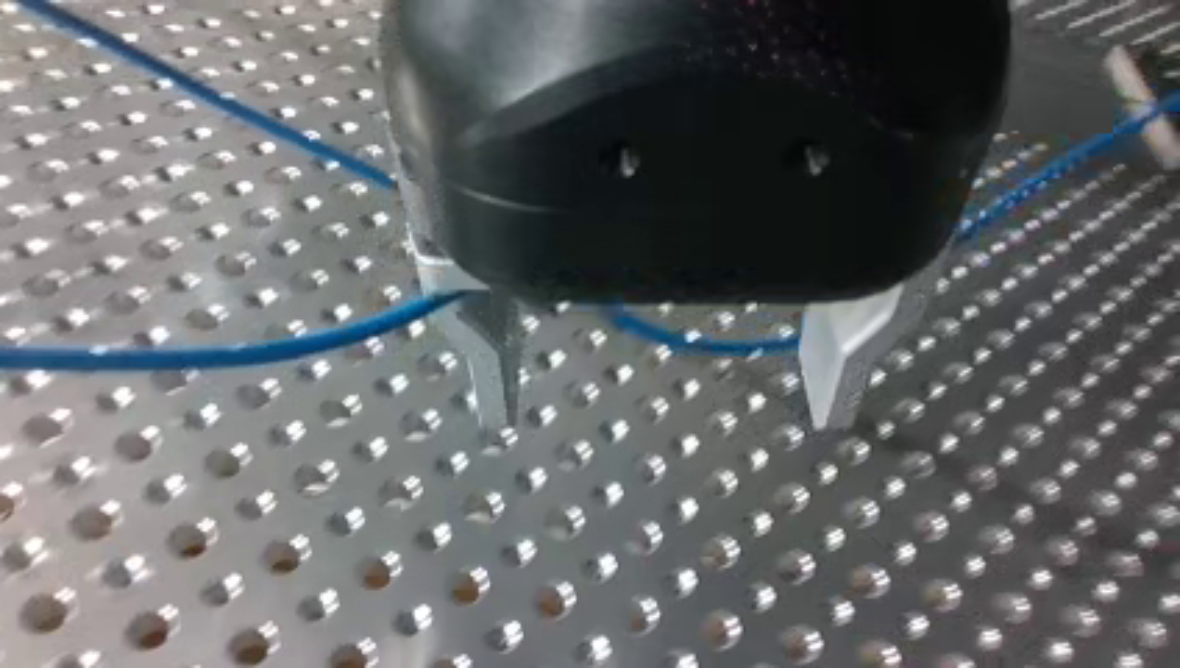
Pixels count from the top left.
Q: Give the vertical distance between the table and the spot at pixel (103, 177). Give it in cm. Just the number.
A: 0.0
